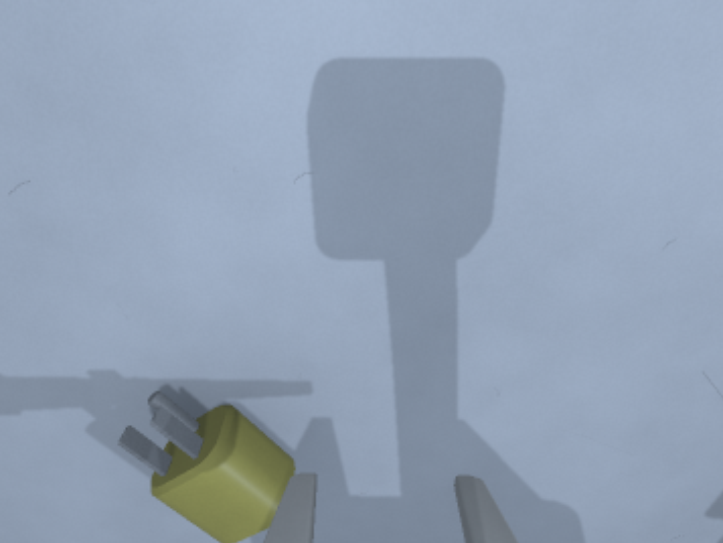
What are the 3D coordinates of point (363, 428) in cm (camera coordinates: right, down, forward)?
(0.0, 5.0, 15.3)

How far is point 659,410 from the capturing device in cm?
15.1

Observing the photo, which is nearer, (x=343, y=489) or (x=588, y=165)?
(x=588, y=165)

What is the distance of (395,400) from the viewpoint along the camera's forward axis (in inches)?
5.81

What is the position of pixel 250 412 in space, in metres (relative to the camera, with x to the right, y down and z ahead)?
(-0.035, 0.044, 0.149)

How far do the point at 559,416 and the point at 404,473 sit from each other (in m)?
0.05

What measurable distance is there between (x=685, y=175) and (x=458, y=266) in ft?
0.18

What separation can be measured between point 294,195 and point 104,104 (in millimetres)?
45

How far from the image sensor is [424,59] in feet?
0.34

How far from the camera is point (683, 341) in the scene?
139mm

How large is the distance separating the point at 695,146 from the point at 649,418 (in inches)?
3.32

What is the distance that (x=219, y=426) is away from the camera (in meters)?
0.14

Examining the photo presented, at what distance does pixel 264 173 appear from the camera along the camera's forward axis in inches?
4.49

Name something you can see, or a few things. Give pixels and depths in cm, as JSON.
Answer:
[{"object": "plug", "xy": [215, 469], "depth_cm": 12.6}]

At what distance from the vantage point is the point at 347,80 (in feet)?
0.34

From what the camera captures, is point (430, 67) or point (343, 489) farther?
point (343, 489)

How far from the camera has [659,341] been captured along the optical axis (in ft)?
0.46
